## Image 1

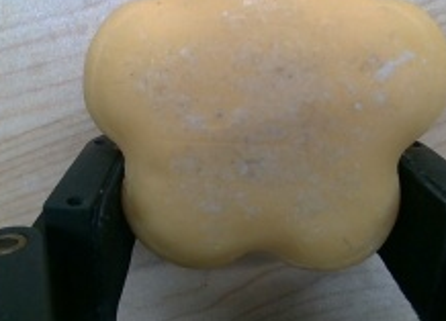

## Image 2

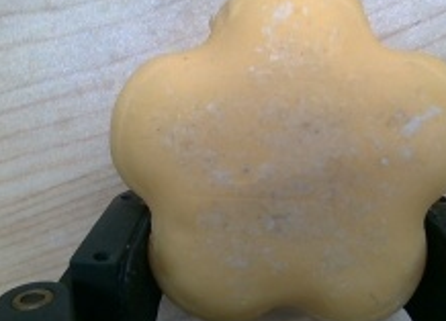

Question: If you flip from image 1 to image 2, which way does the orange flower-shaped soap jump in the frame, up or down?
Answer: down

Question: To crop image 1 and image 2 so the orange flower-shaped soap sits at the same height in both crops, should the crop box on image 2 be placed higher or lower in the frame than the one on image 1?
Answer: lower

